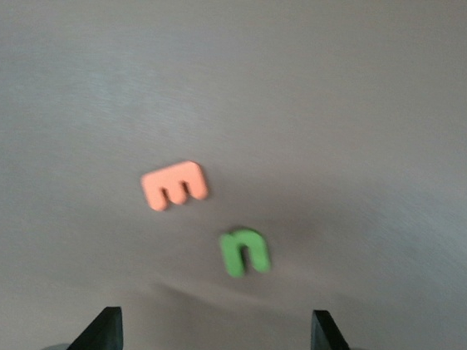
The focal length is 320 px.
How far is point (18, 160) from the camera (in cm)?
18.0
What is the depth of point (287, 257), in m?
0.185
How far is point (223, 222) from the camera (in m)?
0.183
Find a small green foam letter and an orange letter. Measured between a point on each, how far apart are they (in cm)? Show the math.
Small green foam letter: at (241, 239), depth ≈ 17.6 cm
Orange letter: at (169, 179), depth ≈ 17.4 cm
Offset in the image plane ≈ 5.0 cm
Depth offset = 17.6 - 17.4 = 0.2 cm
Total distance = √(offset in the image plane² + depth offset²) = √(5.0² + 0.2²) = 5.0 cm
